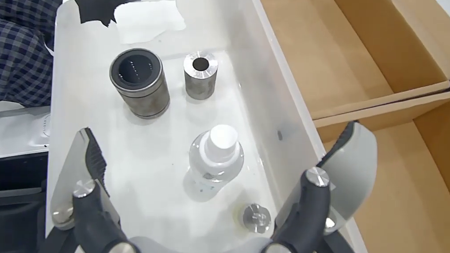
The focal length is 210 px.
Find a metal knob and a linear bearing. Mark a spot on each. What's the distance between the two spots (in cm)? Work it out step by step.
Metal knob: pixel (257, 218), depth ≈ 20.5 cm
Linear bearing: pixel (139, 84), depth ≈ 20.0 cm
Difference across the image ≈ 17.3 cm
Depth difference = 20.5 − 20.0 = 0.5 cm
Distance = √(difference across the image² + depth difference²) = √(17.3² + 0.5²) = 17.3 cm
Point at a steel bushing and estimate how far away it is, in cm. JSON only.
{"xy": [200, 76], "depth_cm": 22.8}
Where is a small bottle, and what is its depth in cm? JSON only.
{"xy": [214, 162], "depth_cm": 12.8}
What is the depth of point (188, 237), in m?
0.213
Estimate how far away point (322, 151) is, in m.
0.151
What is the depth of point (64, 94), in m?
0.174
